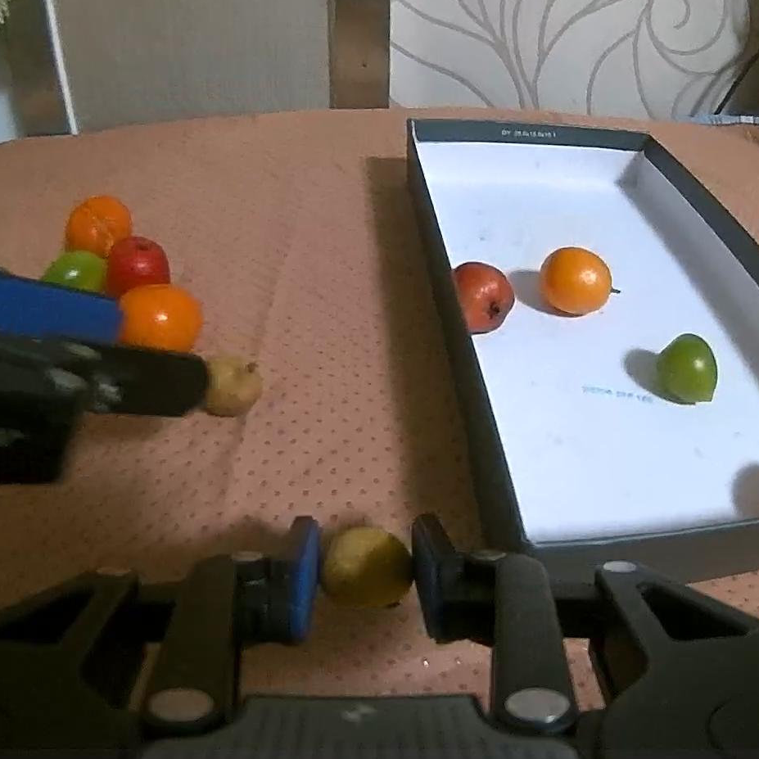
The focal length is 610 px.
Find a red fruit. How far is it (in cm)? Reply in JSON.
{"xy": [485, 293], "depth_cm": 25.3}
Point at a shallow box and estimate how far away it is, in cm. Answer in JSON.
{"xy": [589, 471], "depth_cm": 21.7}
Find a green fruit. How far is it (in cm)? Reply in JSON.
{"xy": [685, 368], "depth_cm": 22.9}
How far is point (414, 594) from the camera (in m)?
0.183
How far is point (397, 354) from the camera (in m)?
0.264
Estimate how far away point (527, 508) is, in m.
0.206
